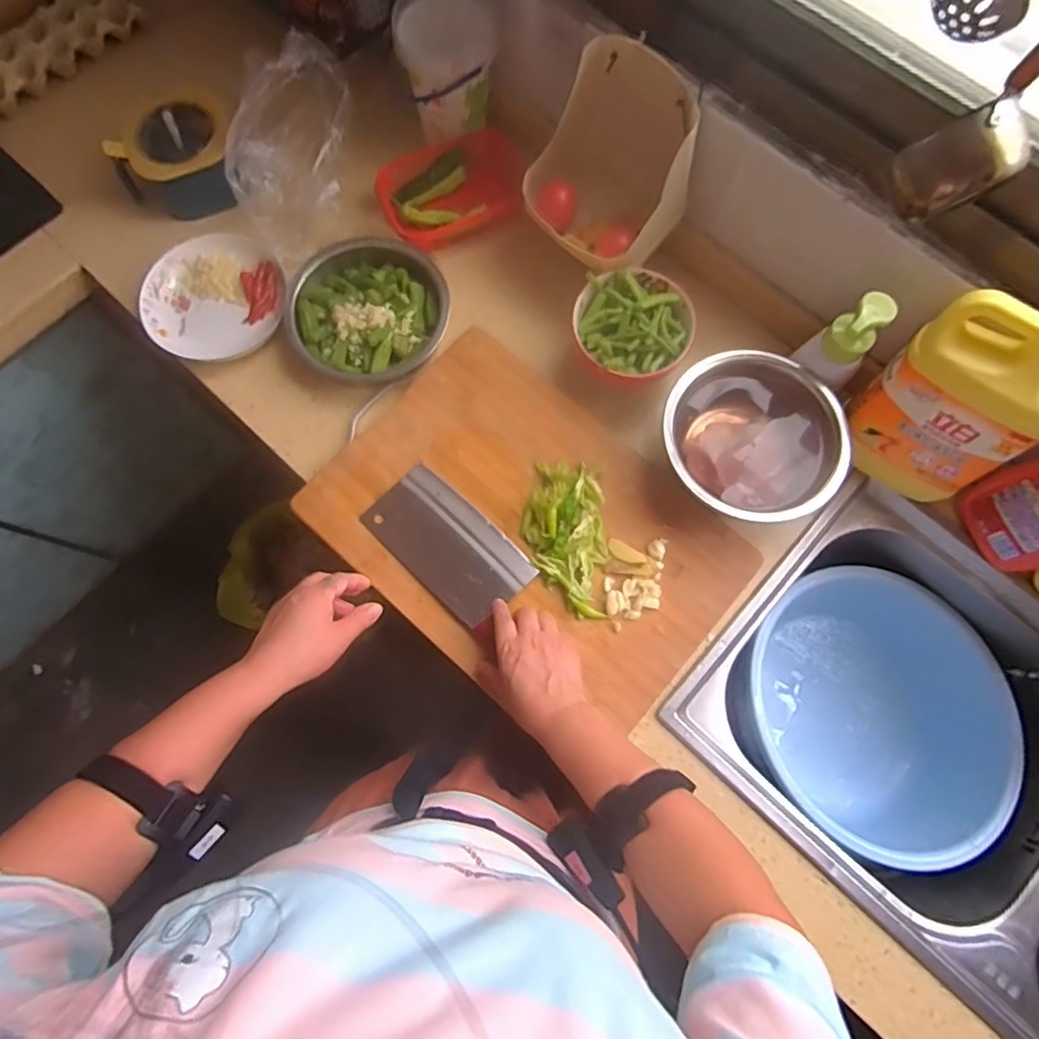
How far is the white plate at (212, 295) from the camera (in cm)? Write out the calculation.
Endpoints: (137, 298), (284, 298)
Physical span ≈ 17.7 cm
Span in the image = 284 − 137 = 147 px
Focal length ≈ 590 px
Distance = focal length × physical span ÷ span in the image = 590 × 17.7 ÷ 147 = 71.0 cm
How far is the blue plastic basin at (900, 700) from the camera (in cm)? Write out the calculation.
Endpoints: (882, 569), (882, 866)
Physical span ≈ 35.0 cm
Span in the image = 866 − 569 = 297 px
Distance = focal length × physical span ÷ span in the image = 590 × 35.0 ÷ 297 = 69.5 cm
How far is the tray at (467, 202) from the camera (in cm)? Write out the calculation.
Endpoints: (385, 218), (522, 157)
Physical span ≈ 19.1 cm
Span in the image = √((522 − 385)² + (218 − 157)²) = 150 px
Distance = focal length × physical span ÷ span in the image = 590 × 19.1 ÷ 150 = 75.1 cm
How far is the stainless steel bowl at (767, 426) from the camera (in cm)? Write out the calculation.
Endpoints: (661, 436), (850, 436)
Physical span ≈ 20.2 cm
Span in the image = 850 − 661 = 189 px
Distance = focal length × physical span ÷ span in the image = 590 × 20.2 ÷ 189 = 63.1 cm
